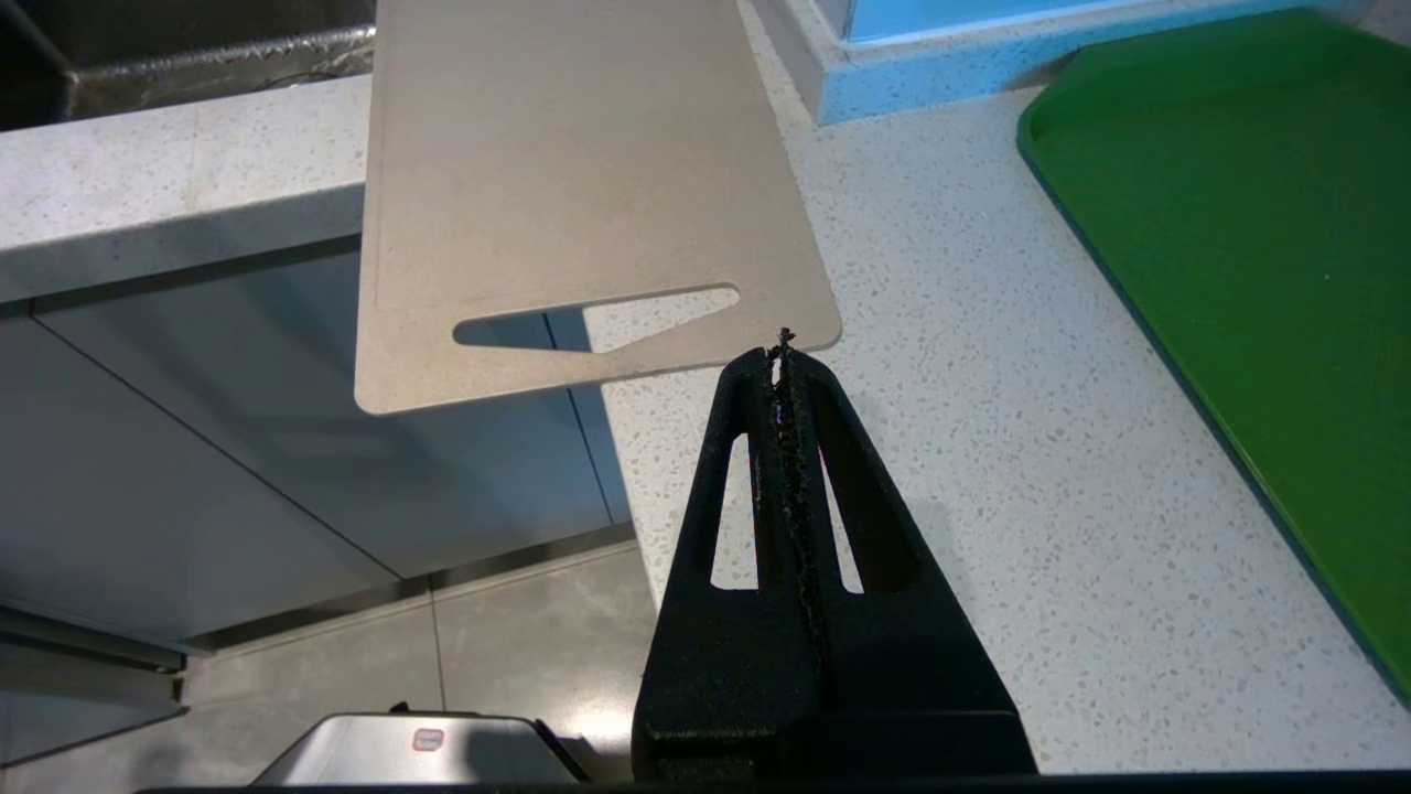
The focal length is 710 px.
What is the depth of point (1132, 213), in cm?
42.7
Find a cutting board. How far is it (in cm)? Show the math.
Location: (573, 188)
Edge pixels: (365, 207), (805, 207)
Apparent size = 805 − 365 = 440 px
Actual size ≈ 25.5 cm
Depth = focal length × actual size / apparent size = 710 × 25.5 / 440 = 41.1 cm
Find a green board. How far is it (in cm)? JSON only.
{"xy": [1246, 243], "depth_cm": 41.5}
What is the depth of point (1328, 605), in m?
0.30
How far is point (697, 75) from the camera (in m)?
0.47
